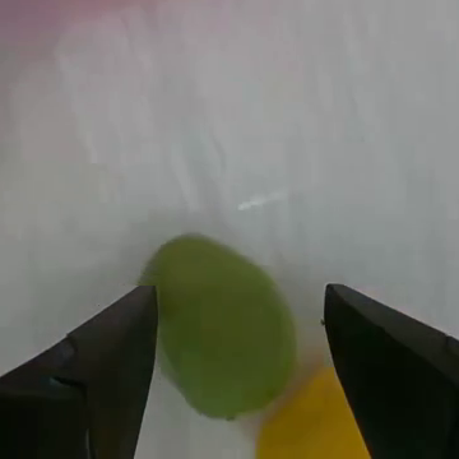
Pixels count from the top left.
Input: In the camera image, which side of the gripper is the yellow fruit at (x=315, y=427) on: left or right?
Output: Right
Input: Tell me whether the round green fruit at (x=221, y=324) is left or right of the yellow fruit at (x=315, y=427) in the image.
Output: Left
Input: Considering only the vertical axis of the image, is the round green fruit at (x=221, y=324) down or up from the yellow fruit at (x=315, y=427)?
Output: Up
